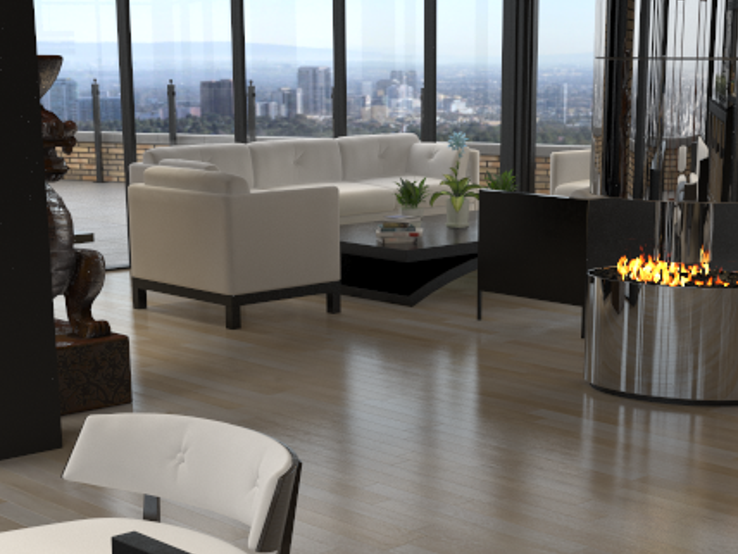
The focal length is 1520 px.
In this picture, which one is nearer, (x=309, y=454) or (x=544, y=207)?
(x=309, y=454)

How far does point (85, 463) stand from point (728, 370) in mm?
3681

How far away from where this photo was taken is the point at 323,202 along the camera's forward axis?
8.96m

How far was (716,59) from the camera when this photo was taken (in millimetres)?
6465

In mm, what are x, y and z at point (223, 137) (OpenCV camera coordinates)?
(-1075, -1015, 11514)

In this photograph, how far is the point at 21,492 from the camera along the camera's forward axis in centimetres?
545

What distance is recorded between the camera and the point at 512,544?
4.83 metres

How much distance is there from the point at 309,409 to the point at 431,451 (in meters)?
0.88

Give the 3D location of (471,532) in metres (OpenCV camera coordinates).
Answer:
(0.34, 0.84, 4.96)

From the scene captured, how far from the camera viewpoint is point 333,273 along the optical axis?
906 cm

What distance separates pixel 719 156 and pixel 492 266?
2.40 m

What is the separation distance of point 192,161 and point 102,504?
17.6ft

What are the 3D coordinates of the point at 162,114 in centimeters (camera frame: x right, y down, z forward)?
(-147, -114, 1114)

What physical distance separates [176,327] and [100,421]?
16.3 ft

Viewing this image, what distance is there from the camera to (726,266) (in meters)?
6.76

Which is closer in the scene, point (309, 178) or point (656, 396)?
point (656, 396)

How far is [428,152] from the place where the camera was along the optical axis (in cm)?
1210

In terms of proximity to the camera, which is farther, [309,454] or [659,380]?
[659,380]

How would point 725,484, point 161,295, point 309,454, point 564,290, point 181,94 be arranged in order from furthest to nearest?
point 181,94
point 161,295
point 564,290
point 309,454
point 725,484

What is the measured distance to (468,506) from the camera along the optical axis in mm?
5241

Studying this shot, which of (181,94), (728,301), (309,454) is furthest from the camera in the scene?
(181,94)

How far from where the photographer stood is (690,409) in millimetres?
6639

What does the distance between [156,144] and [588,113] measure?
4109mm
